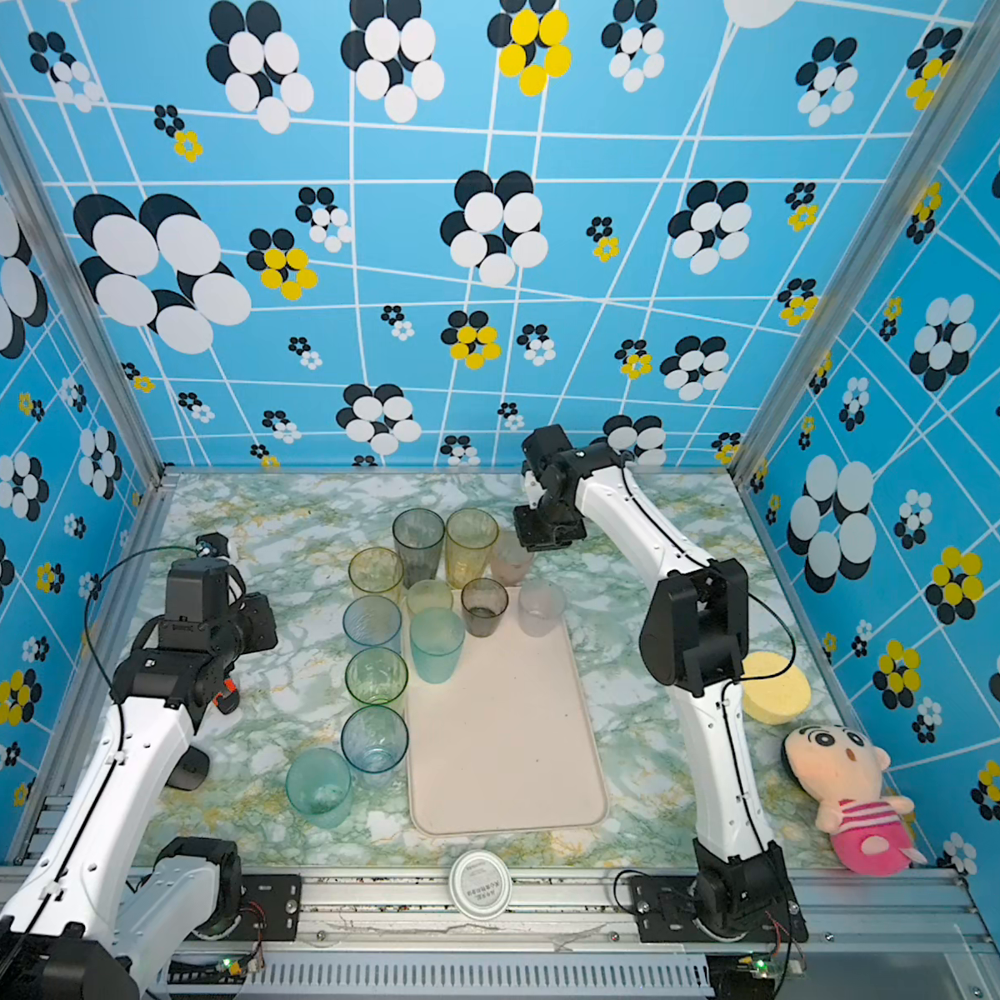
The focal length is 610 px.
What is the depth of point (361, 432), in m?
1.205
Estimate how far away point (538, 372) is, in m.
1.099
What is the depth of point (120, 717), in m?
0.512
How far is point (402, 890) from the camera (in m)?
0.785
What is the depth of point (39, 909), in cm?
40.2
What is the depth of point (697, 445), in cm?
122.5
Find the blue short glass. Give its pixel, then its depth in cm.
(369, 620), 92.9 cm
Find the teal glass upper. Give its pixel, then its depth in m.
(439, 637), 0.939 m
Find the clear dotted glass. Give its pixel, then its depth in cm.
(539, 605), 100.9 cm
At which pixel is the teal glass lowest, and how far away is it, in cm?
(320, 785), 84.3 cm
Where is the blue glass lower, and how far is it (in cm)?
(373, 745), 86.0 cm
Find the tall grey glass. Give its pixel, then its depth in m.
(417, 547), 0.957 m
